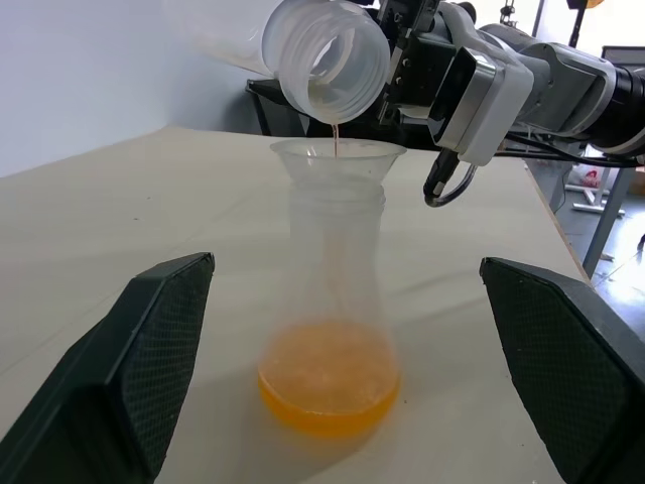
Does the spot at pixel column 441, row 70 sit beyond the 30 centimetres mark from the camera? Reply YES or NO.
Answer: NO
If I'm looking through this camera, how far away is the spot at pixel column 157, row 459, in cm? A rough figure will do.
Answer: It's about 7 centimetres away.
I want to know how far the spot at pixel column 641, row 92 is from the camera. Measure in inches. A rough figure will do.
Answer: 10 inches.
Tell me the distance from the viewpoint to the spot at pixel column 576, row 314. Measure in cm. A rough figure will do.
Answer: That's 7 centimetres.
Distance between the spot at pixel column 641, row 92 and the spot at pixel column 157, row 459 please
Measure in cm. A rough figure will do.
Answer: Roughly 34 centimetres in a straight line.
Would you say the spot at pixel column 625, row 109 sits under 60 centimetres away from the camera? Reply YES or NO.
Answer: YES
